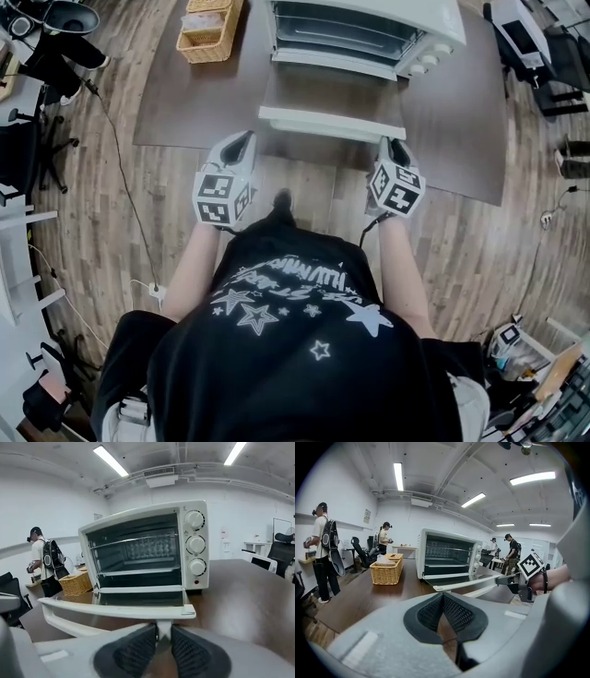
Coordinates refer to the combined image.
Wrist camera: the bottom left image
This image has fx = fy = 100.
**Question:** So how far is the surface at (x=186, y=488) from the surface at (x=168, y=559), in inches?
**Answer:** approx 150.3 in

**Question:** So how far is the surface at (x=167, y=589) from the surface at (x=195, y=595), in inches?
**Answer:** approx 3.7 in

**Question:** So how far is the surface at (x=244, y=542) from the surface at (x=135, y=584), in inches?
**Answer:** approx 171.9 in

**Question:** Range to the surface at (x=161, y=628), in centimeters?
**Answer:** Estimated at 9.3 cm.

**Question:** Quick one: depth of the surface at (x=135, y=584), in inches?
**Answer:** Roughly 13.9 in.

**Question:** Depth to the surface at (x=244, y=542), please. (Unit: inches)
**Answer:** The surface at (x=244, y=542) sits about 107.9 in away.

